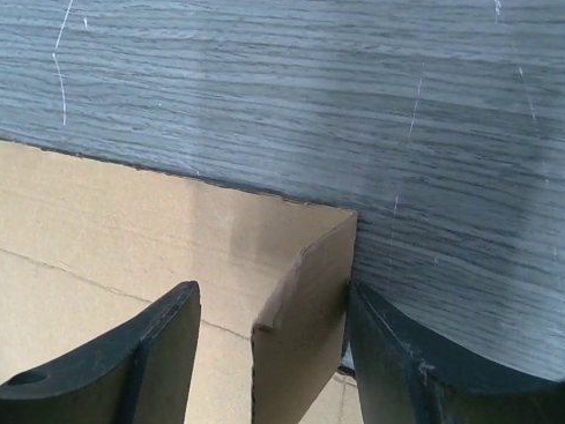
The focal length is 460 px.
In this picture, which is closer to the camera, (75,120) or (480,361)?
(480,361)

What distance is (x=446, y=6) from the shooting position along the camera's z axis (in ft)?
0.39

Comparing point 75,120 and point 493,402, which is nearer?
point 493,402

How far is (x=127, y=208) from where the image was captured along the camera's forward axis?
0.622ft

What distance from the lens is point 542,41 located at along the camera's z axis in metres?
0.11

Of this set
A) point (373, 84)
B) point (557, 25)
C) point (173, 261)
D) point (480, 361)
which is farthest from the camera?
point (173, 261)

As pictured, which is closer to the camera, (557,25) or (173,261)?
(557,25)

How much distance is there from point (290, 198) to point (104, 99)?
3.47 inches

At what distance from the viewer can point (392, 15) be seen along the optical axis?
4.95 inches

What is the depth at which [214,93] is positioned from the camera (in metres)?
0.16

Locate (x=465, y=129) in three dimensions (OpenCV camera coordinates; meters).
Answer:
(0.049, -0.022, 0.124)

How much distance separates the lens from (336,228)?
0.14m

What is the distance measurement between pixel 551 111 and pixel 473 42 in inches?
1.03

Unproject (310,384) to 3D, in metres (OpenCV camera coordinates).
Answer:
(0.008, 0.052, 0.135)

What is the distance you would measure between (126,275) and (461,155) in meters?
0.15

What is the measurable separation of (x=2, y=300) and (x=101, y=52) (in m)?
0.17

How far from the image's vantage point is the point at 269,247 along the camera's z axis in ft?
0.53

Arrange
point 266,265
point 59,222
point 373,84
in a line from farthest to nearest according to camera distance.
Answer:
1. point 59,222
2. point 266,265
3. point 373,84

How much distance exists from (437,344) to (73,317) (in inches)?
7.74

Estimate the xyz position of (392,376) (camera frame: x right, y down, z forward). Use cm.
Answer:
(2.2, 3.2, 8.8)

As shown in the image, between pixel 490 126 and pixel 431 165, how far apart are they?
0.02 metres

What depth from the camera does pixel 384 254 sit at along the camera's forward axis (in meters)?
0.14

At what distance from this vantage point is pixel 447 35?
0.396 ft
